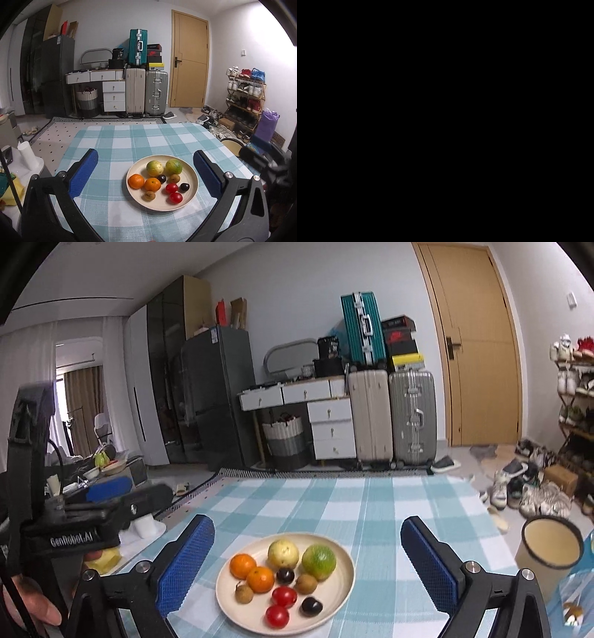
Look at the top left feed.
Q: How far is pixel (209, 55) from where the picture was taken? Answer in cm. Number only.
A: 203.2
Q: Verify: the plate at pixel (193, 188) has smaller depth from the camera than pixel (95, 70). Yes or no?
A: yes
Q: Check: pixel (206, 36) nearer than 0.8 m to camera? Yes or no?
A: no
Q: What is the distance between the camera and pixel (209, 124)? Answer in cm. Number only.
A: 145.9
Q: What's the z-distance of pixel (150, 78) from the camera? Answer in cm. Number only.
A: 163.0
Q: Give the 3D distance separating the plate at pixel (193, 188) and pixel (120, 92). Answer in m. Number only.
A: 1.600
